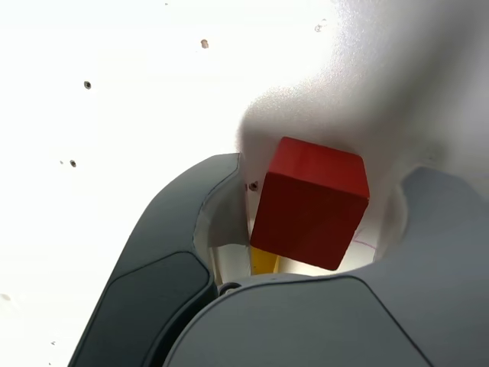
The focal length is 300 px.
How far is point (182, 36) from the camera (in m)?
0.14
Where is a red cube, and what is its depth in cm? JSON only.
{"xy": [310, 202], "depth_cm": 11.2}
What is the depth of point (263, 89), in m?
0.14
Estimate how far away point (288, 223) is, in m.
0.12
